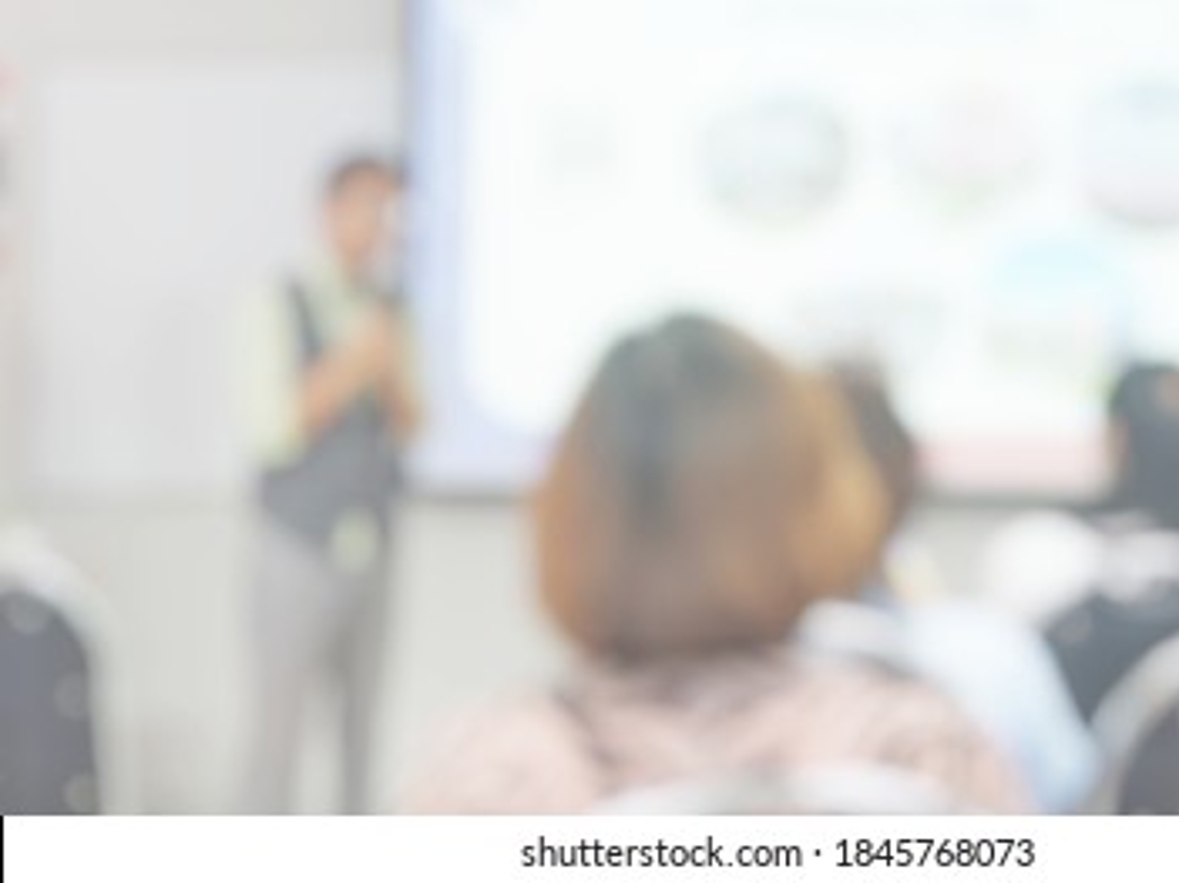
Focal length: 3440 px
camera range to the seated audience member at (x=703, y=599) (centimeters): 281
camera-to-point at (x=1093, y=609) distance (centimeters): 349
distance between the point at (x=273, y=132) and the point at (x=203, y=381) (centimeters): 27
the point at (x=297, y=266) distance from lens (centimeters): 360
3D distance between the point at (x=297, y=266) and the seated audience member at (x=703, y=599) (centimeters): 96
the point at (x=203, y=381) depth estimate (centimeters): 356
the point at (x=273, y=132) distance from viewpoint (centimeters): 361
